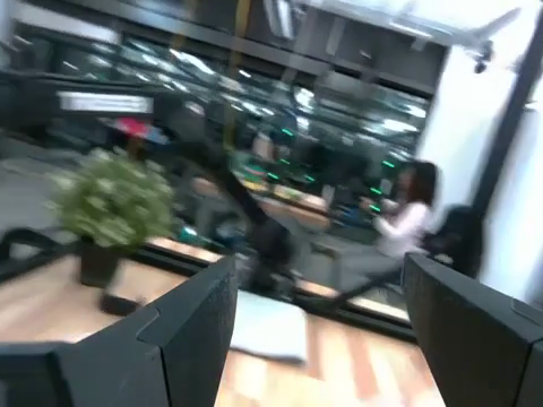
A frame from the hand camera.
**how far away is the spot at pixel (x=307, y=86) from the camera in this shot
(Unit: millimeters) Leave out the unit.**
4793

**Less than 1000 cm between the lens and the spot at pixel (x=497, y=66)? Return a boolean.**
True

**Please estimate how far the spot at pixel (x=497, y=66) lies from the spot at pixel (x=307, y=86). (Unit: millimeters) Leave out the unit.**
2334

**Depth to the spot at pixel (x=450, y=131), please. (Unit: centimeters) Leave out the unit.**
460.6

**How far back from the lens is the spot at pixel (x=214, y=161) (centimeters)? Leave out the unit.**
52.1

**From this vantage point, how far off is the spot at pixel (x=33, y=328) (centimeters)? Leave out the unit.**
46.2

